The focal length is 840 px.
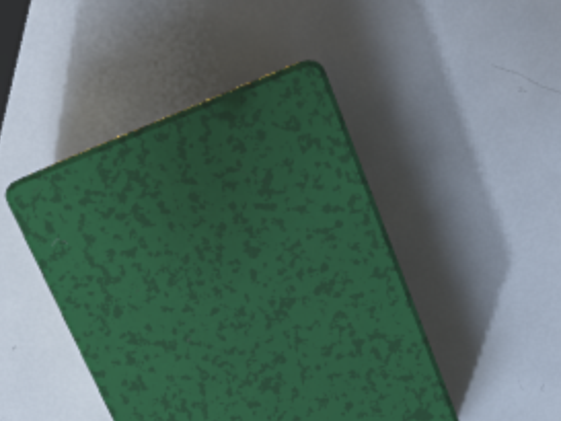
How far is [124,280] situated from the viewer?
0.15 m

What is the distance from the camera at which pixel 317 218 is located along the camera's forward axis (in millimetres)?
148

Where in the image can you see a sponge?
(249,333)

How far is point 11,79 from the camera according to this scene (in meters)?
0.18

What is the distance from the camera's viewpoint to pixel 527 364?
0.19 m

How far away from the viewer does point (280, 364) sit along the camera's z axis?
15.2cm
